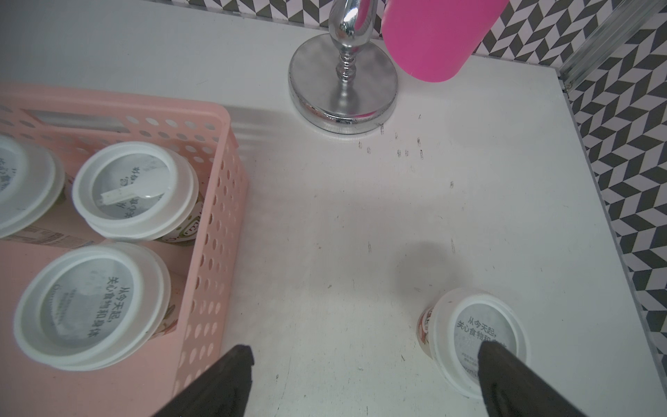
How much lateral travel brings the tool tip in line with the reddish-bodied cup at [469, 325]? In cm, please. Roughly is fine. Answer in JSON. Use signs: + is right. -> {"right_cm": 9}
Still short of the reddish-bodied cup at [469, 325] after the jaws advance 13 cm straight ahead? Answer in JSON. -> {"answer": false}
